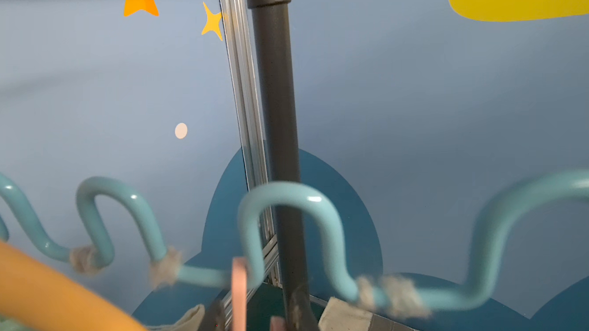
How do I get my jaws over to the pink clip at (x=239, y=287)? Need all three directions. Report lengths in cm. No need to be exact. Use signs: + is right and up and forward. (0, 1, 0)
